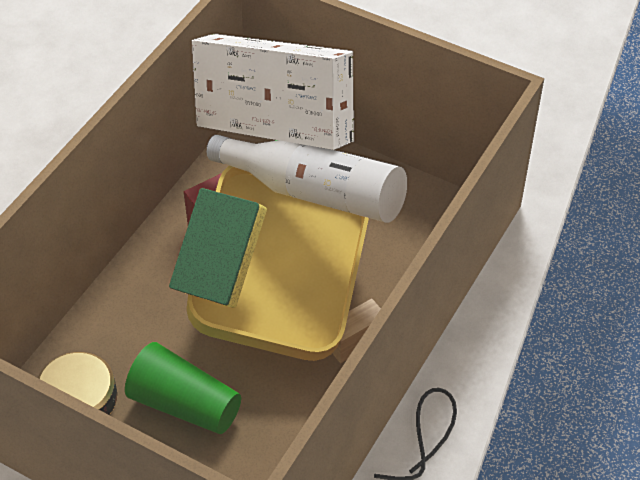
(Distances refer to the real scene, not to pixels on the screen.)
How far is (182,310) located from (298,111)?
0.938ft

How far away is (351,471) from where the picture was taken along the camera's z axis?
1381 mm

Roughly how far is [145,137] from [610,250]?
1289 millimetres

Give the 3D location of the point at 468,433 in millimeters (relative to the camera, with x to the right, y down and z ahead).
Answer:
(161, 209, 1434)

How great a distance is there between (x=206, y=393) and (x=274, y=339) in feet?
0.301

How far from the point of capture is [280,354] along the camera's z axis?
149.4 cm

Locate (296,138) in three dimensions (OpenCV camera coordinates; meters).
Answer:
(-0.025, -0.109, 1.418)

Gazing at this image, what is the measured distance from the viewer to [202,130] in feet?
5.448

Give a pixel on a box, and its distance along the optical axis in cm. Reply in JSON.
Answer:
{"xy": [274, 90], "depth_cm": 141.6}

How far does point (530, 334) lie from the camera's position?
2.438m

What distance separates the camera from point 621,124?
2.767 metres

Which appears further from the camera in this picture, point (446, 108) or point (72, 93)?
point (72, 93)

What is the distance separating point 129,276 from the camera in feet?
5.125

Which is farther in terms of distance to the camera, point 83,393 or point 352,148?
point 352,148

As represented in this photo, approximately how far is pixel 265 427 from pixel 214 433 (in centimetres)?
5.5

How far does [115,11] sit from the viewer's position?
1.854m

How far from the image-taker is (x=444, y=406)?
145.5 centimetres

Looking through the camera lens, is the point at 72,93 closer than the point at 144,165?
No
